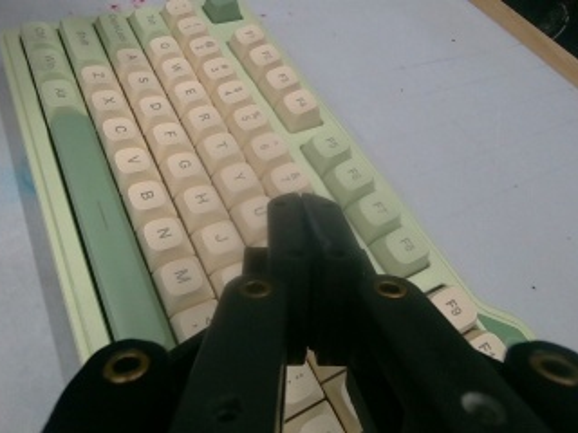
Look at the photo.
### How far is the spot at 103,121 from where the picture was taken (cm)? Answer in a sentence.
From the lens, the spot at 103,121 is about 17 centimeters away.

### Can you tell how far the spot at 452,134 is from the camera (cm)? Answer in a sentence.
Looking through the camera, the spot at 452,134 is about 27 centimeters away.

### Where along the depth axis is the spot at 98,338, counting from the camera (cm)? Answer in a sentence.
Seen from the camera, the spot at 98,338 lies at a depth of 13 centimeters.

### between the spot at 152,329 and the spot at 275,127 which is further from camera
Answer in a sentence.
Comparing the spot at 275,127 and the spot at 152,329, the more distant object is the spot at 275,127.

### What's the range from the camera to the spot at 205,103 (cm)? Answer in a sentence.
The z-distance from the camera to the spot at 205,103 is 19 centimeters.

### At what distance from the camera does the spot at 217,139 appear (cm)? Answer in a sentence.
From the lens, the spot at 217,139 is about 17 centimeters away.

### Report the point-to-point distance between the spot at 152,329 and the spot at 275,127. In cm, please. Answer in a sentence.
The distance separating the spot at 152,329 and the spot at 275,127 is roughly 11 centimeters.

